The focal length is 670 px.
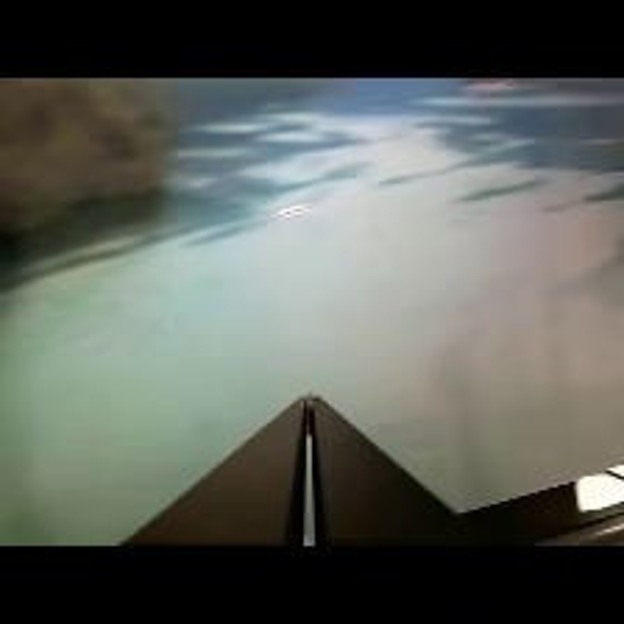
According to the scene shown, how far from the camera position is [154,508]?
296 millimetres

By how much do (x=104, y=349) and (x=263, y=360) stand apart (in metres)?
0.070

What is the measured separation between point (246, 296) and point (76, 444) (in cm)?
9.6

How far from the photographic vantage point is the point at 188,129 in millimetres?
279

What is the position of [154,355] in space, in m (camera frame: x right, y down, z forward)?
(-0.059, 0.014, 0.287)

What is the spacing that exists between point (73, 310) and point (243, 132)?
0.104m

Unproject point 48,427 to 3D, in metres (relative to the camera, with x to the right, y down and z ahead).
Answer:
(-0.100, 0.043, 0.276)

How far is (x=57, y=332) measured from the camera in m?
0.272

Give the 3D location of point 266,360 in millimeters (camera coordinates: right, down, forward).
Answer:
(-11, 17, 306)

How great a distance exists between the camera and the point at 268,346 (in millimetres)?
306

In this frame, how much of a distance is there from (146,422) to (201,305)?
0.184 ft

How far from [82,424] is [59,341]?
0.037 meters

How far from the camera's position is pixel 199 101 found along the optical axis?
27.9 centimetres

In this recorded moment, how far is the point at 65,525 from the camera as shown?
0.282 metres

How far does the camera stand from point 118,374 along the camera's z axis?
283 mm

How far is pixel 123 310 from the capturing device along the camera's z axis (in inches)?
11.03

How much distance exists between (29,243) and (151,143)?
6.4cm

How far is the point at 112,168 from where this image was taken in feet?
0.887
